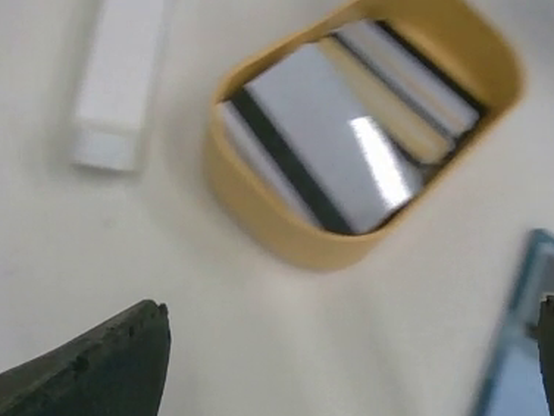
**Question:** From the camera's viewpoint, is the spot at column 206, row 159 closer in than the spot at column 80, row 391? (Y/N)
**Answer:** N

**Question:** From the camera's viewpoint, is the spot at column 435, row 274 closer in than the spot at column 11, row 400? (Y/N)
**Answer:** N

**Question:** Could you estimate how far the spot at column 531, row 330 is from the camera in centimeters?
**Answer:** About 30.6 cm from the camera.

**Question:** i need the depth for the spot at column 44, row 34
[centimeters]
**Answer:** It's about 32.6 cm away.

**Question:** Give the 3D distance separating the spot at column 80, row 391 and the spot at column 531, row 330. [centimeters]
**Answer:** approx 25.9 cm

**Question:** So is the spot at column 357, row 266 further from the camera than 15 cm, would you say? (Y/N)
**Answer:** Y

